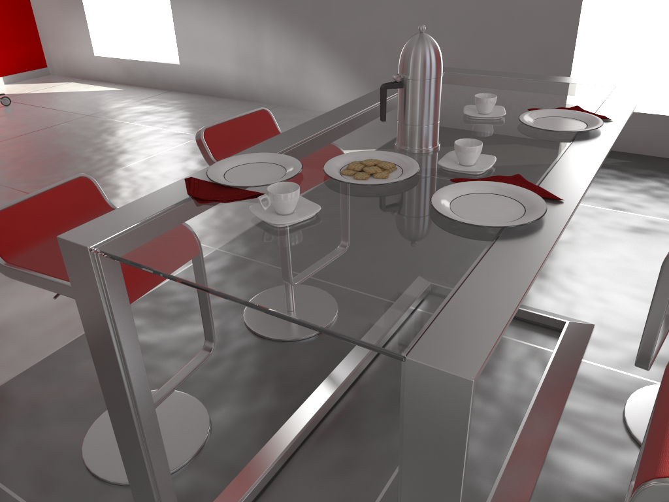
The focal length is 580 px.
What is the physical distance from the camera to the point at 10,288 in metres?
2.84

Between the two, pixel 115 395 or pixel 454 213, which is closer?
pixel 454 213

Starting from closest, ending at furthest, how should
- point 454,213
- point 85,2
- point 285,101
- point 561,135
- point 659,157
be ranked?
point 454,213 < point 561,135 < point 659,157 < point 285,101 < point 85,2

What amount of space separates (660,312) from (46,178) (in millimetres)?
3980

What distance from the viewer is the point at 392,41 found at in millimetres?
4858

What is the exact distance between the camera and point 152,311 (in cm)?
263

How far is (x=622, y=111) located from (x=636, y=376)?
1033mm

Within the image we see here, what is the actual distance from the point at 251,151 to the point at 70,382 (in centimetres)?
134

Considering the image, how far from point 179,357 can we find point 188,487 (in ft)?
2.15

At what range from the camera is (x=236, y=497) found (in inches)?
66.6

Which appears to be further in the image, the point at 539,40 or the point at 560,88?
the point at 539,40

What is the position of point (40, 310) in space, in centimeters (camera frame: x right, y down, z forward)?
(-135, 27, 267)

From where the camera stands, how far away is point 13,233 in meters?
1.58

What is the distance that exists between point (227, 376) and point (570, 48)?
3.46 metres

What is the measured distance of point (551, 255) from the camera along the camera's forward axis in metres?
2.96

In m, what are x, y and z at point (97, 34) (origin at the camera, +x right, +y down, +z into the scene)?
(-2.81, -2.56, 6.87)

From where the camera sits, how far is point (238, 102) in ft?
19.4

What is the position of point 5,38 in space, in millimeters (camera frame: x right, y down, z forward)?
(-3948, -2544, 6953)

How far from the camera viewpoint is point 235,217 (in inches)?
43.9

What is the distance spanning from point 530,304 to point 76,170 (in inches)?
133

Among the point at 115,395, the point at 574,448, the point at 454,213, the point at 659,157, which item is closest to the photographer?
the point at 454,213

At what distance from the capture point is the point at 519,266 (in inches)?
36.3

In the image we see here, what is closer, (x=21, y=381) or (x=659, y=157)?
(x=21, y=381)
